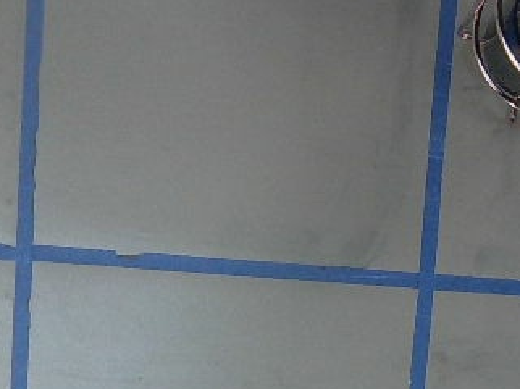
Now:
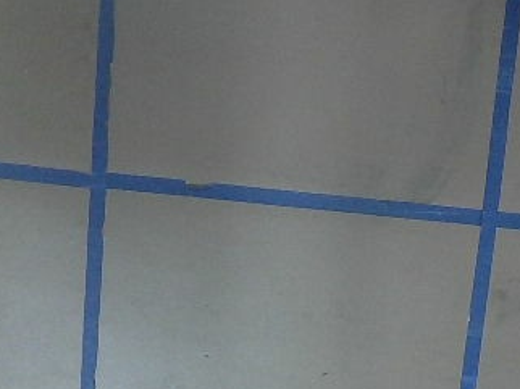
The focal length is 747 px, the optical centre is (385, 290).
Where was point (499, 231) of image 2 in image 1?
[437, 293]
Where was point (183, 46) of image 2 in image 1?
[111, 115]
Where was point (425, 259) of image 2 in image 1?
[364, 323]
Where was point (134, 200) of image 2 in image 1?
[63, 273]
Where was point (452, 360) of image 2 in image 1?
out of view
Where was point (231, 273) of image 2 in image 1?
[166, 344]
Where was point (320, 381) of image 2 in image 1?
out of view
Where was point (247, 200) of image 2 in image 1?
[181, 270]
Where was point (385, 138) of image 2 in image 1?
[319, 204]
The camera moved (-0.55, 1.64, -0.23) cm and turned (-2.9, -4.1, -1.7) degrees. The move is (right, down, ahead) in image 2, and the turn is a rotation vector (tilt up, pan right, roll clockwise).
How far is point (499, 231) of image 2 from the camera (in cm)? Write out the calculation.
Match in image 1: (437, 293)
Lens distortion: small
Without the rotation = (437, 293) rotated by (2.9, 4.1, 1.7) degrees = (492, 257)
Parallax in y = 257 - 231 = 26 px
Pixels from centre = 257 - 290 = -33 px
Depth = (focal length * move down - pixels from centre * move ahead) / parallax = (747 * 1.64 - (-33) * (-0.23)) / 26 = (1225.08 - 7.59) / 26 = 1217.49 / 26 = 46.8 cm
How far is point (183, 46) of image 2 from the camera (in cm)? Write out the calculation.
Match in image 1: (111, 115)
Lens distortion: small
Without the rotation = (111, 115) rotated by (2.9, 4.1, 1.7) degrees = (173, 72)
Parallax in y = 72 - 46 = 26 px
Pixels from centre = 72 - 290 = -218 px
Depth = (focal length * move down - pixels from centre * move ahead) / parallax = (747 * 1.64 - (-218) * (-0.23)) / 26 = (1225.08 - 50.14) / 26 = 1174.94 / 26 = 45.2 cm
